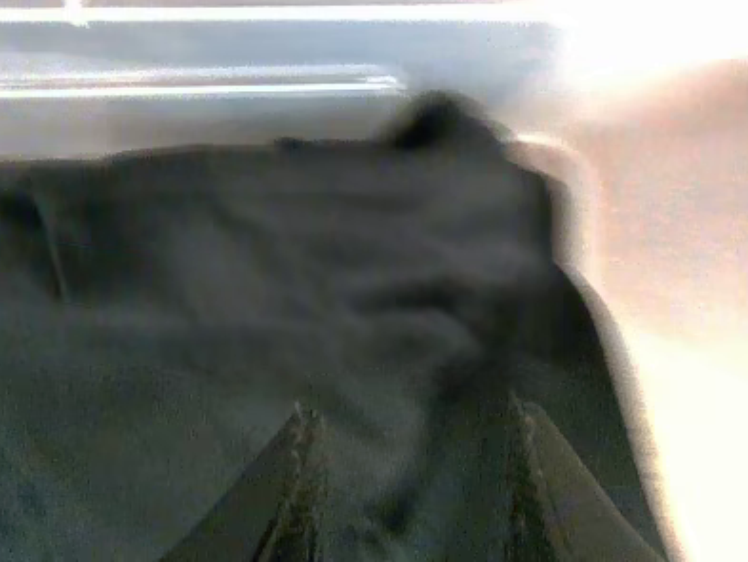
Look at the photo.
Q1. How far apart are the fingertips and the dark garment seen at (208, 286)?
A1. 0.091 meters.

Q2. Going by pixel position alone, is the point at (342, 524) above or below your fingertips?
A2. Below.

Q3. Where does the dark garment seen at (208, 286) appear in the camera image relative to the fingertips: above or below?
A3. Above.

